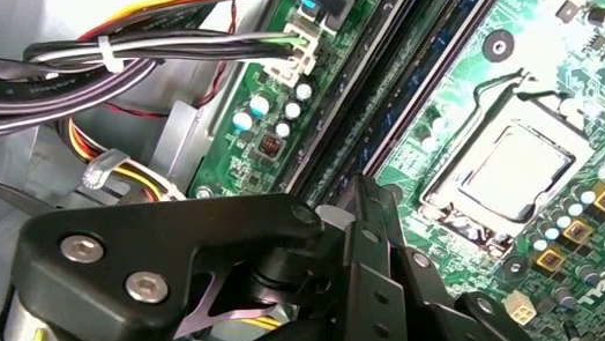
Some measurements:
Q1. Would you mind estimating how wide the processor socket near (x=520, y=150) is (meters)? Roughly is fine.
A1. Around 0.05 meters

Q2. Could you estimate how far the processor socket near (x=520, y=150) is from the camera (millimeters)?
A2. Around 191 millimeters

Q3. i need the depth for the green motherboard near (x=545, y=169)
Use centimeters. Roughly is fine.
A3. Around 19 centimeters

